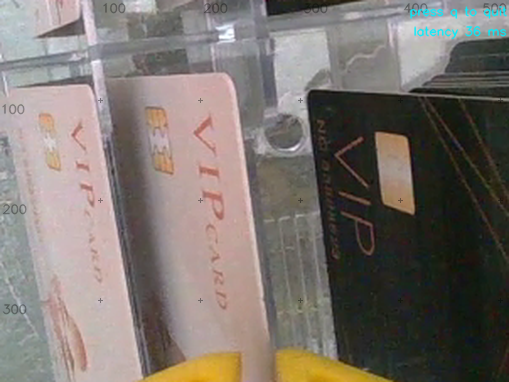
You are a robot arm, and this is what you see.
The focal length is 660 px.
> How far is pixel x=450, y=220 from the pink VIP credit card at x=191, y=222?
41 millimetres
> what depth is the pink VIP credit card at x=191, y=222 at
104 millimetres
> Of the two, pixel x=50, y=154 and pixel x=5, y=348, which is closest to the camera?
pixel x=50, y=154
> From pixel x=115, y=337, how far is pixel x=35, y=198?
42 millimetres
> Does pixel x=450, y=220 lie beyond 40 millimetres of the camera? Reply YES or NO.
YES
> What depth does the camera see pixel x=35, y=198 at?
147 millimetres
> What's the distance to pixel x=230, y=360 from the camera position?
87 millimetres
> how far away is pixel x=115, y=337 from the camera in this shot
123 millimetres
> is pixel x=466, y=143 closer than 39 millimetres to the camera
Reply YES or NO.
NO
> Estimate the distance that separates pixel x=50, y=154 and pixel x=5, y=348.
62 millimetres
